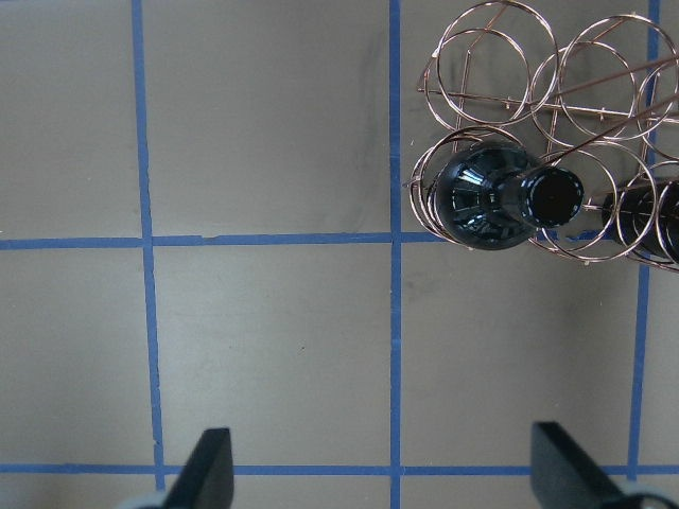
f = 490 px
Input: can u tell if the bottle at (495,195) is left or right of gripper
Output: right
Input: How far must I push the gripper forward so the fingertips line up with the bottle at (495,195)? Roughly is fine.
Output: 12cm
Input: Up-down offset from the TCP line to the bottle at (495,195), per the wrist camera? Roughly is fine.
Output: up: 8cm
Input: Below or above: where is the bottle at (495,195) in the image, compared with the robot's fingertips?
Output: above
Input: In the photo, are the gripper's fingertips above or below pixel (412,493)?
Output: above
